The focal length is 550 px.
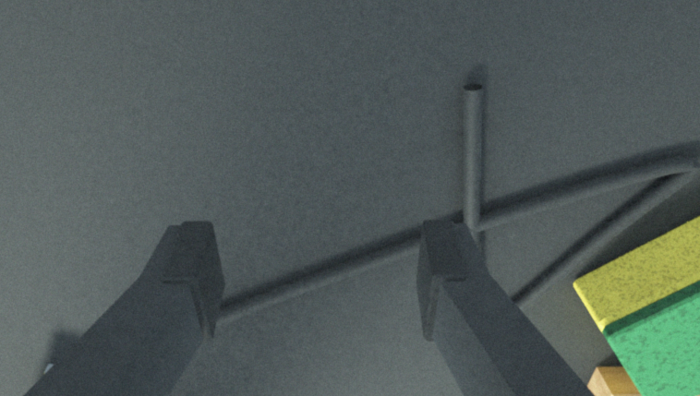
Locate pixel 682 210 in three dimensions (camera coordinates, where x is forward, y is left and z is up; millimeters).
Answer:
(199, -122, -4)

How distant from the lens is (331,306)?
211 mm

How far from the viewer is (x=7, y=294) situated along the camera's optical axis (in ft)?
0.645

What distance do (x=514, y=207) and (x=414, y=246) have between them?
0.037m

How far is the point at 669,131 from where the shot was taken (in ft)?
0.591

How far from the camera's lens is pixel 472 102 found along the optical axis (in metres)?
0.163

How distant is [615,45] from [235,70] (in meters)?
0.112

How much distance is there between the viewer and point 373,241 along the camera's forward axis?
196 mm

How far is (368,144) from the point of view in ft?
0.573

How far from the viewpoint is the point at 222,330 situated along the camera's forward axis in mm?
214

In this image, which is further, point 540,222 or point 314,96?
point 540,222

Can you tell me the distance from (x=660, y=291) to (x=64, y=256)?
206 millimetres

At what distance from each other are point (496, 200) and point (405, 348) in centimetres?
7.8

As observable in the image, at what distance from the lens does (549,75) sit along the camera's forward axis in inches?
6.55

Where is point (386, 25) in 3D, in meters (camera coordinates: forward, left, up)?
(0.155, -0.010, 0.049)

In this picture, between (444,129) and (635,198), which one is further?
(635,198)

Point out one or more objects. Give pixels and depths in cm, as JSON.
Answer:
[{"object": "sponge", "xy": [678, 306], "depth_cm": 18.0}]

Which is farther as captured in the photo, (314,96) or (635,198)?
(635,198)
